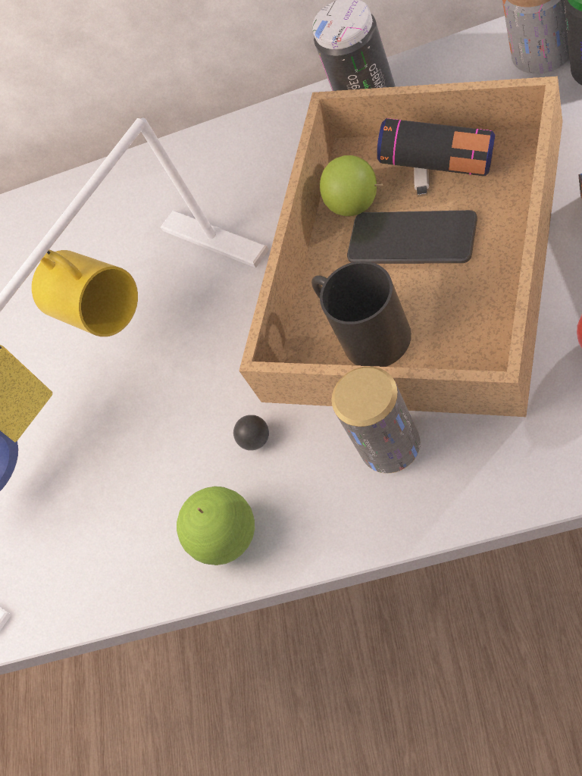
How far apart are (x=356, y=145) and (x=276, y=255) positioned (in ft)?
0.770

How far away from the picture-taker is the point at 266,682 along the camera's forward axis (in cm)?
174.0

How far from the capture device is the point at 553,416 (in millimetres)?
1037

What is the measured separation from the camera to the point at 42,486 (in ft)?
3.919

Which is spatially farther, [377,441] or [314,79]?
[314,79]

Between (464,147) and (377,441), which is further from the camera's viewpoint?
(464,147)

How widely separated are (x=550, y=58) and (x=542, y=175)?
0.227 meters

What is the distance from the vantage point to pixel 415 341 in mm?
1127

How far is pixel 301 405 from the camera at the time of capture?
44.76 inches

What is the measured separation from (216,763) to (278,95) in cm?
109.3

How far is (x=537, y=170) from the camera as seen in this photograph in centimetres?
109.8

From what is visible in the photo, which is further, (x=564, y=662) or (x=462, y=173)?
(x=564, y=662)

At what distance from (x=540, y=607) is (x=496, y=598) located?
7.3cm

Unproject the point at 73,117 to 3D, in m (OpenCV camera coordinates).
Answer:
(-0.311, -0.386, 1.437)

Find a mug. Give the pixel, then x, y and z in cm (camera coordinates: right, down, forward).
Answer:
(358, 302), at (7.7, -9.7, 114.2)

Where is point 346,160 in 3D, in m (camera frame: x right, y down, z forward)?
(0.066, -0.270, 1.193)

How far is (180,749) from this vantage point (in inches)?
68.12

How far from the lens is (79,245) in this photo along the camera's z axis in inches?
53.79

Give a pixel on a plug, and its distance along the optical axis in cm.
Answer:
(421, 181), 122.2 cm
